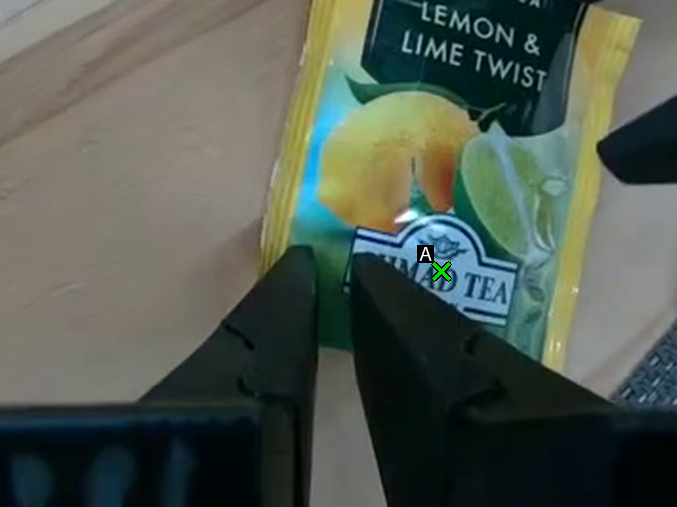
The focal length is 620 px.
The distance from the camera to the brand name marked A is 0.108 metres.
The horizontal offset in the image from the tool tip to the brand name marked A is 0.019 metres right.
